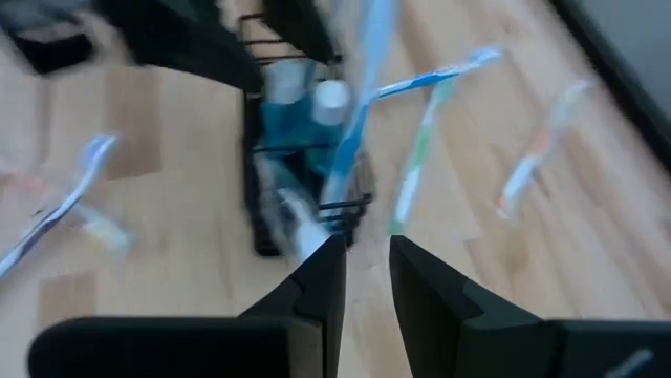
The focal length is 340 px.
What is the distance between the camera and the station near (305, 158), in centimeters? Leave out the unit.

21.6

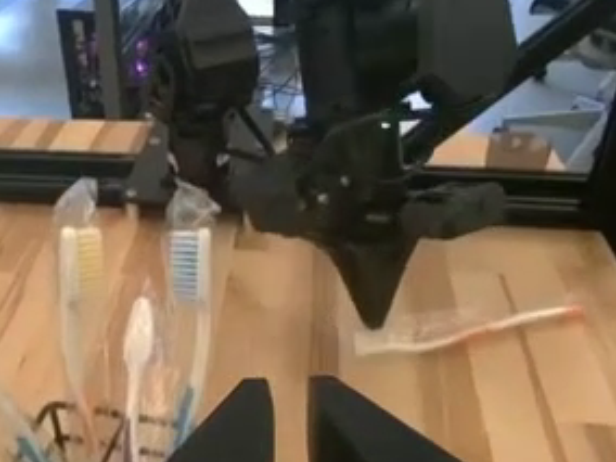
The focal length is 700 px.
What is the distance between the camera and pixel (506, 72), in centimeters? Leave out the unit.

37.7

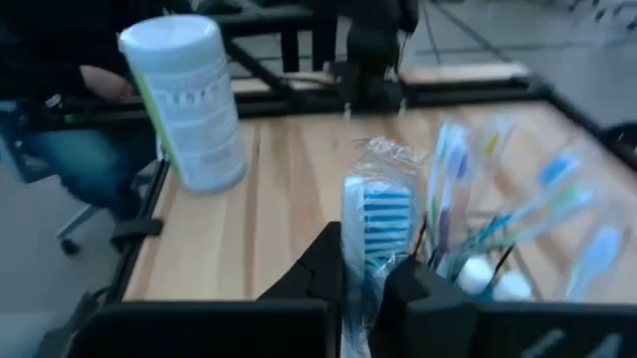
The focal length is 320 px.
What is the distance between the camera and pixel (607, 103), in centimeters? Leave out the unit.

233.5

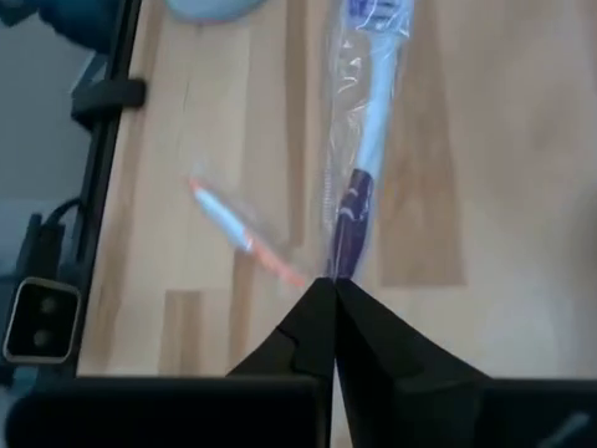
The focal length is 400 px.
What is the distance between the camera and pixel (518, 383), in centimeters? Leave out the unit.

3.6

